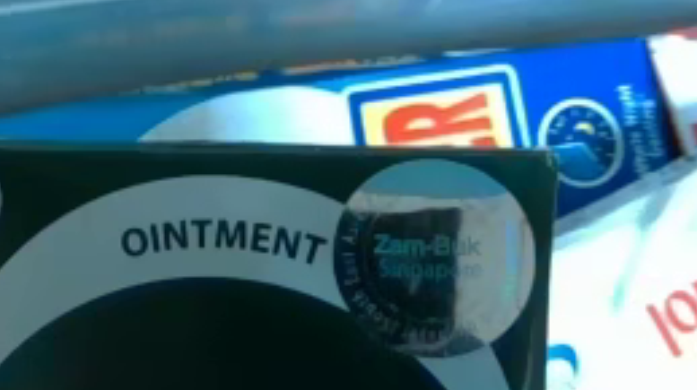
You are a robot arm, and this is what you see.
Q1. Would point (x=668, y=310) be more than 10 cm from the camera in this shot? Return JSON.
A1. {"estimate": true}

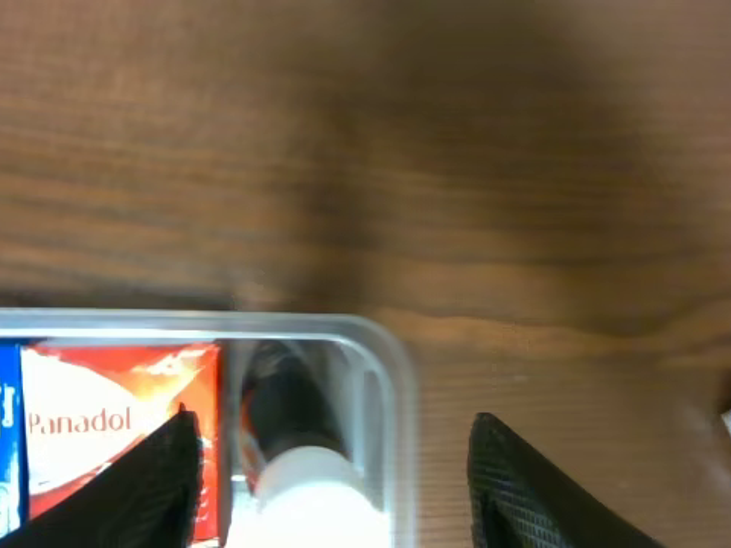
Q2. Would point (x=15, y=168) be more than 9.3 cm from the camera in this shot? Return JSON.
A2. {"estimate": true}

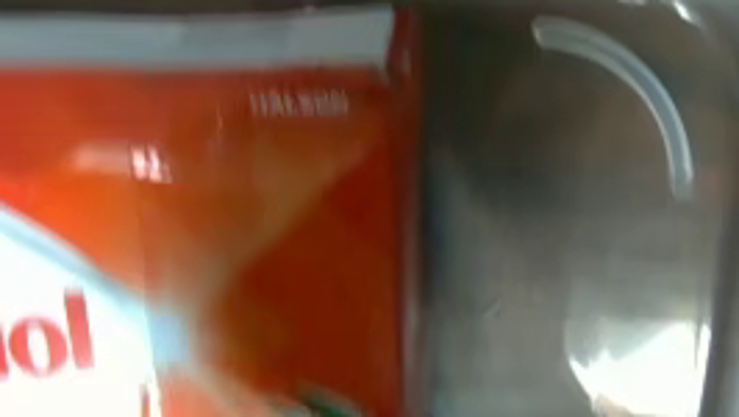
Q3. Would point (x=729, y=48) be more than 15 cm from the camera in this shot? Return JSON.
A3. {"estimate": false}

